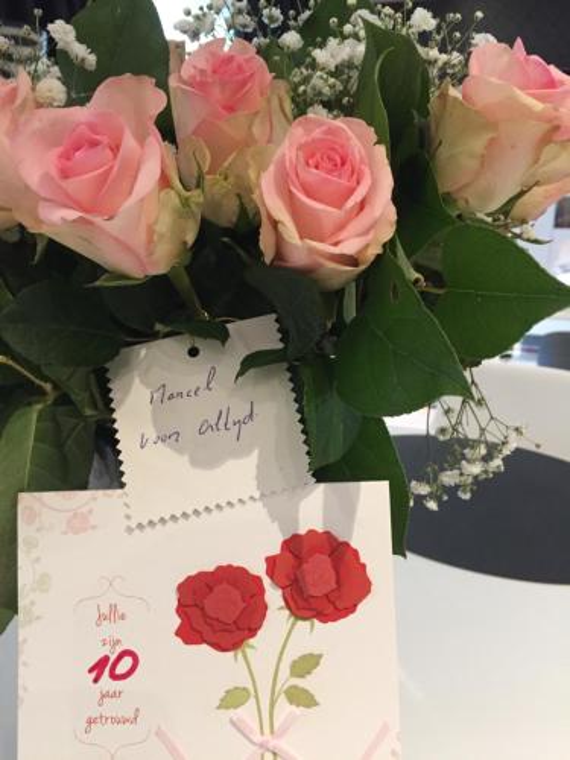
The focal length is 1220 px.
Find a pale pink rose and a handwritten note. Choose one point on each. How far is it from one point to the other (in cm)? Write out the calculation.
Pale pink rose: at (102, 177), depth ~ 40.8 cm
Handwritten note: at (204, 424), depth ~ 47.3 cm
Offset across the image ~ 9.1 cm
Depth offset = 47.3 - 40.8 = 6.5 cm
Total distance = sqrt(offset across the image**2 + depth offset**2) = sqrt(9.1**2 + 6.5**2) = 11.2 cm
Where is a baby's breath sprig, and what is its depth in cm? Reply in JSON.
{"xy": [467, 450], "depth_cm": 52.1}
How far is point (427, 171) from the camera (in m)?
0.454
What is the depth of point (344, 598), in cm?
48.2
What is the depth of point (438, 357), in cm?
41.7
